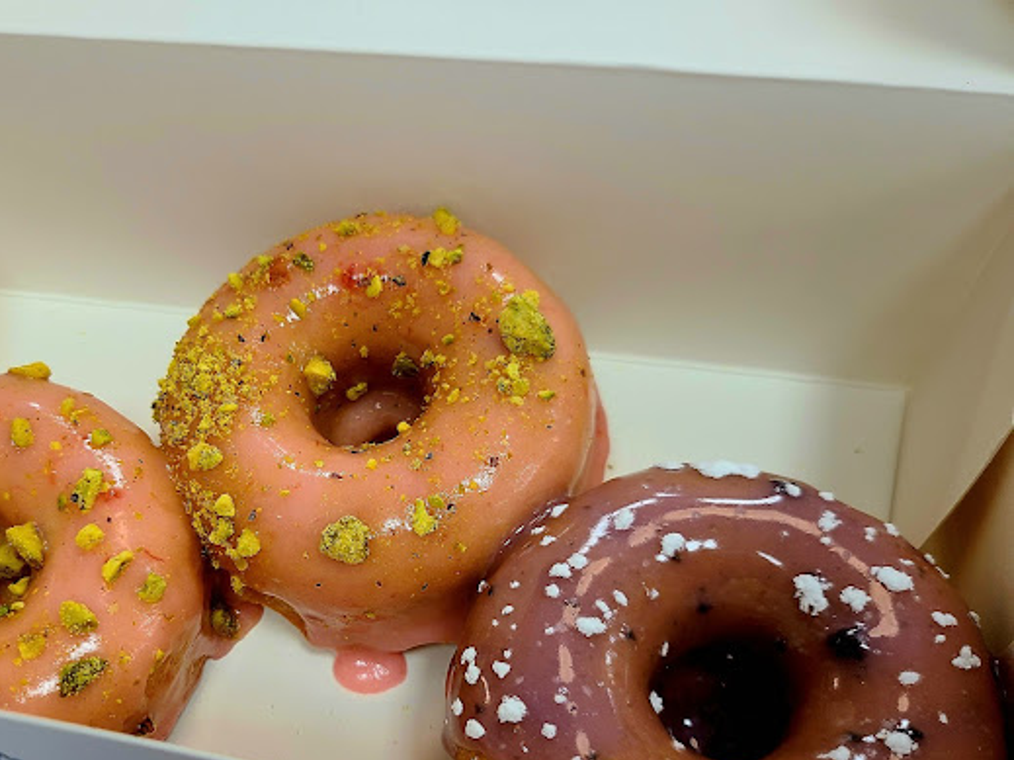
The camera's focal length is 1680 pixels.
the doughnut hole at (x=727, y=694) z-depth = 11 inches
